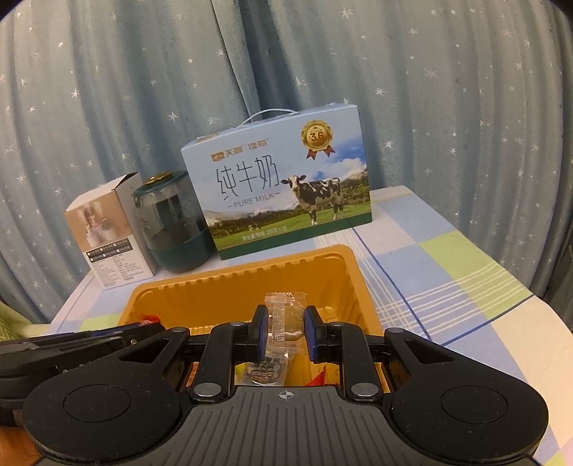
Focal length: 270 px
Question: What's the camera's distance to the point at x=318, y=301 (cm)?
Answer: Approximately 30.1 cm.

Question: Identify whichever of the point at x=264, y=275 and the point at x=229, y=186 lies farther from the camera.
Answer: The point at x=229, y=186.

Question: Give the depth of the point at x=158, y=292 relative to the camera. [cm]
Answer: Approximately 30.1 cm.

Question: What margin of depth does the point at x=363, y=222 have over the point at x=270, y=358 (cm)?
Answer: Approximately 21.5 cm.

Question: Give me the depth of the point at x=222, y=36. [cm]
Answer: Approximately 39.0 cm.

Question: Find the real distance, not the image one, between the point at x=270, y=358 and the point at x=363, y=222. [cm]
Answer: Approximately 29.9 cm.

